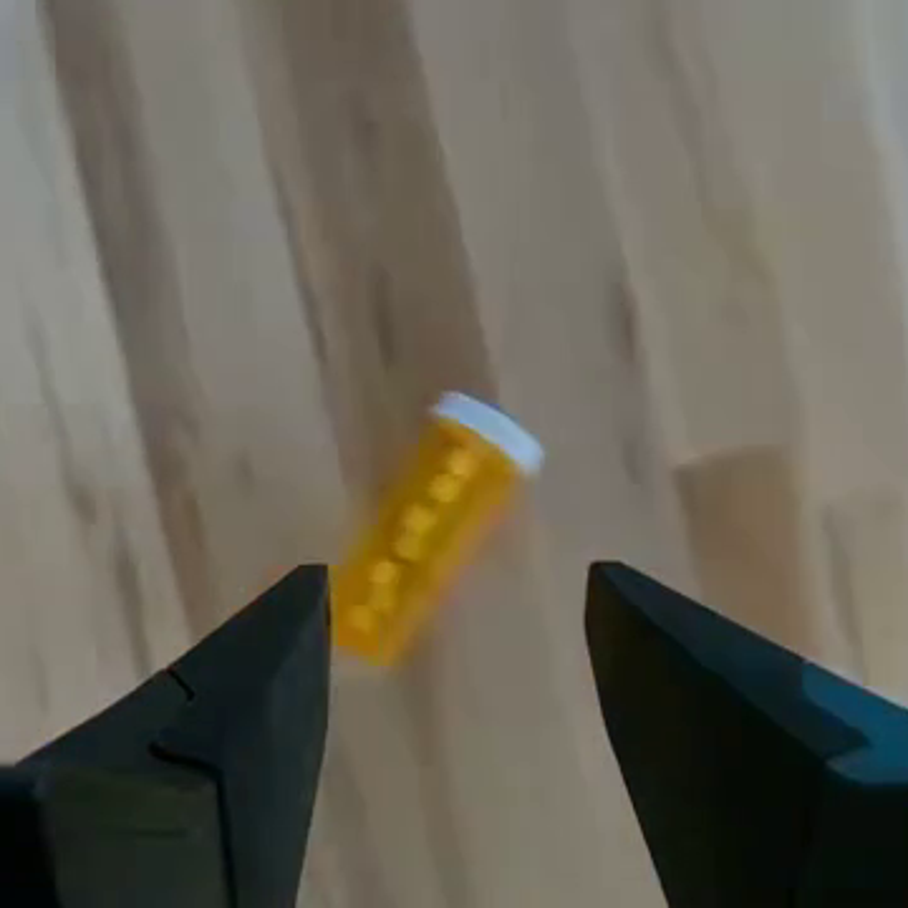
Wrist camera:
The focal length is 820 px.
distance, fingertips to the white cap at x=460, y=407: 8 cm
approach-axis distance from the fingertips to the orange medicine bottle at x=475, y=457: 8 cm
